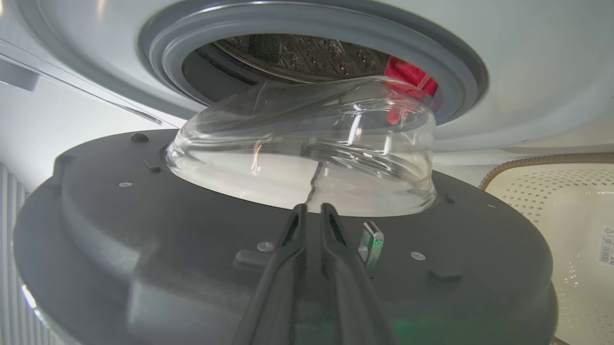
Question: Taking depth into account, what's the distance between the point at 105,35 and the point at 147,82, in m?
Answer: It comes to 0.086 meters.

Question: How far is the point at 561,205 from where the picture was taken, in m?
Answer: Close to 0.340 meters.

Question: Quick one: the point at 105,35 nearer the lens than the point at 147,82? Answer yes or no.
Answer: yes

Question: What is the distance between the point at 562,219 and the point at 561,205, measured point to point, in m?
Answer: Looks like 0.022 meters.

